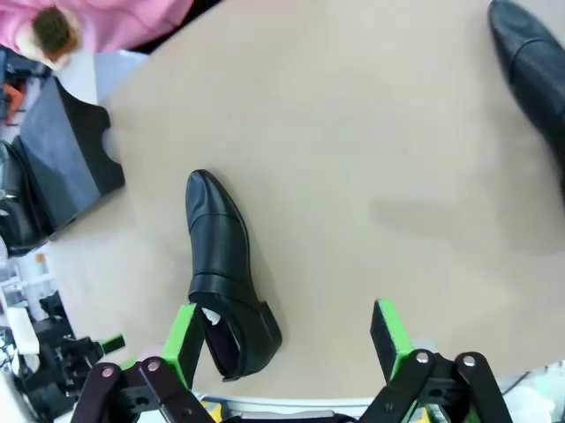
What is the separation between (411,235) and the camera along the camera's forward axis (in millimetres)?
331

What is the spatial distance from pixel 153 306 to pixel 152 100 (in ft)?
1.189

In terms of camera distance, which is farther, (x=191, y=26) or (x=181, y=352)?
(x=191, y=26)

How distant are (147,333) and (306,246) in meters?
0.393

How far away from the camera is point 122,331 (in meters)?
0.611

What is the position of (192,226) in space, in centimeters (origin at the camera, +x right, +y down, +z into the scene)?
(-11.9, 1.2, 41.5)

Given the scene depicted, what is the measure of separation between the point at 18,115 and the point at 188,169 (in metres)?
3.887

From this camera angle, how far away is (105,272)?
0.601 meters

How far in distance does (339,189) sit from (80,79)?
8.404 ft

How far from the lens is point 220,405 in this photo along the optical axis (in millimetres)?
671

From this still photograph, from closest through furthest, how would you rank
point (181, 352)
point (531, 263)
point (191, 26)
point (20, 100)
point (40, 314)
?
1. point (181, 352)
2. point (531, 263)
3. point (191, 26)
4. point (20, 100)
5. point (40, 314)

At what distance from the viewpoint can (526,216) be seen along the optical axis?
0.884 feet

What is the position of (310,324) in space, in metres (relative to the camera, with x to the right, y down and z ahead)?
(0.037, 0.140, 0.403)

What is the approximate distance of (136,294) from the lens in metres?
0.560

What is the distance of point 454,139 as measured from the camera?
295 mm

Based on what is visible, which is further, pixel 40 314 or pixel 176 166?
pixel 40 314

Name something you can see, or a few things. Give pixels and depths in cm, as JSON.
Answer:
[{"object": "dark stand", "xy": [66, 168], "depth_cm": 48.4}]

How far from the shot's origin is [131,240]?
1.768ft
